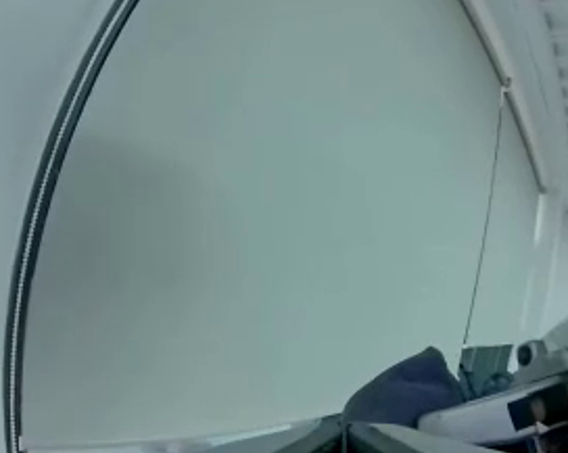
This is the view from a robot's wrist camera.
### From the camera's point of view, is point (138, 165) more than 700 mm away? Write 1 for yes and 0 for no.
0

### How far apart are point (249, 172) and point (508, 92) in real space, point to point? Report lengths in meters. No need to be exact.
About 2.42 m.

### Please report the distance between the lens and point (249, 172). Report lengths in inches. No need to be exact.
About 25 in.

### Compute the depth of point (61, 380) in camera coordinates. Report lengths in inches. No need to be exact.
About 16 in.

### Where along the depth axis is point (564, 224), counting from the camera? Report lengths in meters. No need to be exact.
About 3.35 m.

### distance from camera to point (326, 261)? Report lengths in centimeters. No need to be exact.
About 77 cm.

